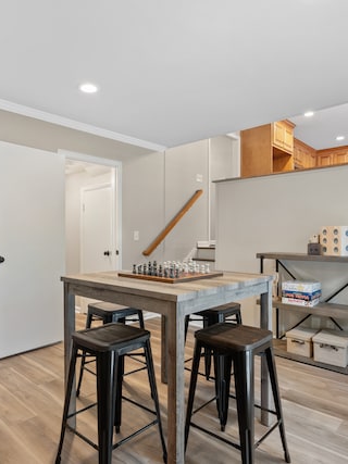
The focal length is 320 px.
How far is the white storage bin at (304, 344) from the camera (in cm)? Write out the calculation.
Edges: (285, 336), (312, 343)
Physical size ≈ 25.9 cm
Apparent size = √((312 − 285)² + (343 − 336)²) = 28 px
Depth = focal length × physical size / apparent size = 320 × 25.9 / 28 = 296.0 cm
